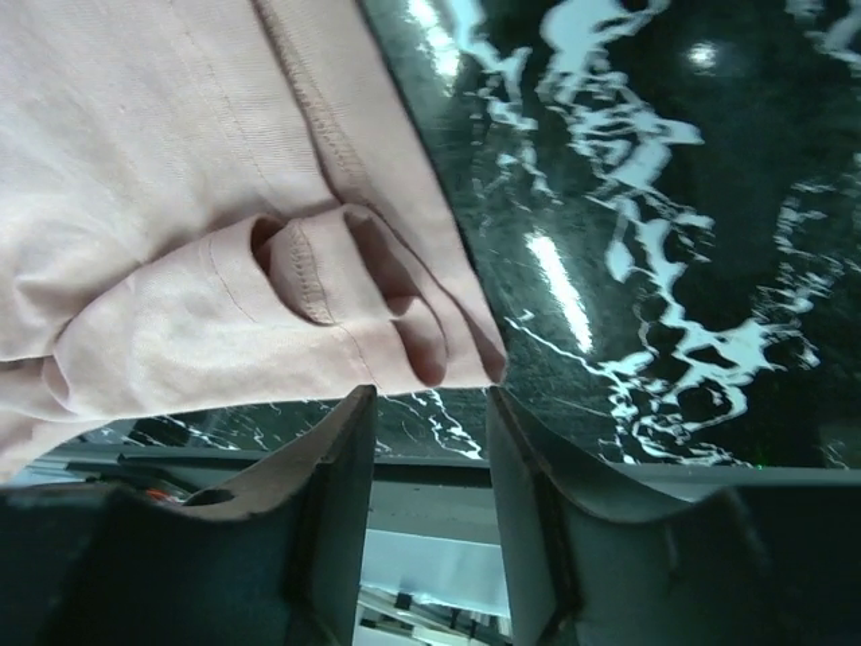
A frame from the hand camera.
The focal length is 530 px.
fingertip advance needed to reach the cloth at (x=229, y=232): 40 mm.
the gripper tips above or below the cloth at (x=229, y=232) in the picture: Below.
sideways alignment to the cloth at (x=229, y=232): 59 mm left.
